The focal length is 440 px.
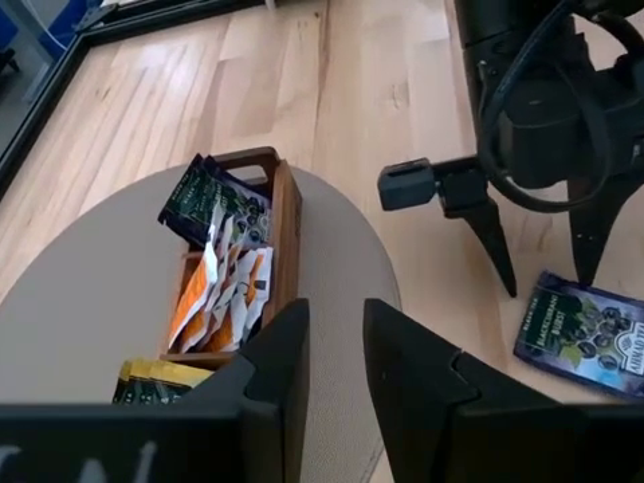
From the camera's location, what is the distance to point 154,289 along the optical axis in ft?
1.199

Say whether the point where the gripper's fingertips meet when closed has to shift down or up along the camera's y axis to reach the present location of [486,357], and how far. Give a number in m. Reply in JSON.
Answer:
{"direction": "down", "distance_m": 0.053}

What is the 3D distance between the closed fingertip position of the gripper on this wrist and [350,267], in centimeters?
22.5

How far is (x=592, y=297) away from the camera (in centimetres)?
27.9

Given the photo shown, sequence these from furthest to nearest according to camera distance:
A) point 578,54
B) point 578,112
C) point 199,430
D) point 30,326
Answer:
1. point 30,326
2. point 578,54
3. point 578,112
4. point 199,430

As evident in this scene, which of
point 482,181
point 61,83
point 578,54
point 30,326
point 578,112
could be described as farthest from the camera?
point 61,83

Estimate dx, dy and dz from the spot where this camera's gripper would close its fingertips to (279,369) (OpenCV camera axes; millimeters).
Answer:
(-11, 0, -41)

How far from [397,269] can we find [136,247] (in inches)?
9.54

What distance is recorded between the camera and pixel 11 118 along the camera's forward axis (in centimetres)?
238.0

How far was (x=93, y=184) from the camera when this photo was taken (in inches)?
18.50

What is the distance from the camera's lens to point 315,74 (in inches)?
18.96

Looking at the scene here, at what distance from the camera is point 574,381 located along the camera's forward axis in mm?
257

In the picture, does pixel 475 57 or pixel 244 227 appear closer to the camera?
pixel 475 57

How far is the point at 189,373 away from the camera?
0.831ft

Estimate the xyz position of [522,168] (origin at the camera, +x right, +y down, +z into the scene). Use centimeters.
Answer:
(10.0, -3.7, 22.3)

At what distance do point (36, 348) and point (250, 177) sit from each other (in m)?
0.237

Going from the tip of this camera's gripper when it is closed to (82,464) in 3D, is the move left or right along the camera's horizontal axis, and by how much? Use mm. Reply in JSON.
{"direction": "left", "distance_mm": 24}

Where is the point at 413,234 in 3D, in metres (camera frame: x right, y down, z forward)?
(0.070, -0.006, 0.339)

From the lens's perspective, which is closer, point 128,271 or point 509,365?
point 509,365

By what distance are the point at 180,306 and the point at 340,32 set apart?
15.61 inches

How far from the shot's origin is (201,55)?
1.861 feet

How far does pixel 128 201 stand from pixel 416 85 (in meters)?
0.314

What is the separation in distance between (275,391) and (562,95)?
0.668 ft

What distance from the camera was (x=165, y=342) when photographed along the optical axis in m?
0.275

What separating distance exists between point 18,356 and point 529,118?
0.422 metres

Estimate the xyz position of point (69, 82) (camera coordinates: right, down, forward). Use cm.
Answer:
(-37.4, -23.5, 61.9)

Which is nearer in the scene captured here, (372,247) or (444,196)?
(444,196)
